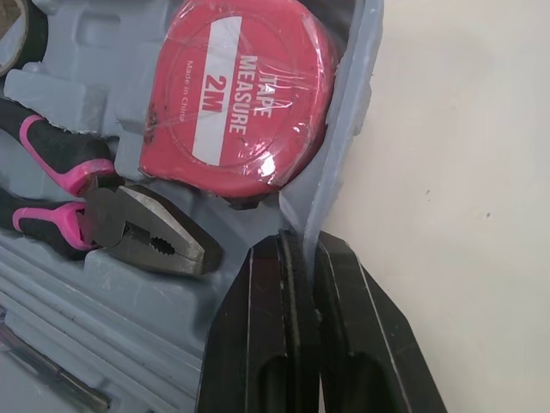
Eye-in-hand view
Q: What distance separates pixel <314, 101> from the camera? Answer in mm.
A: 82 millimetres
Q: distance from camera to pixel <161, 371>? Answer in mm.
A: 102 millimetres
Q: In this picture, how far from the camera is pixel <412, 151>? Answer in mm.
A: 105 millimetres
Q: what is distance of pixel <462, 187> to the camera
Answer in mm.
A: 100 millimetres
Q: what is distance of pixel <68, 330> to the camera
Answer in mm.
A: 116 millimetres
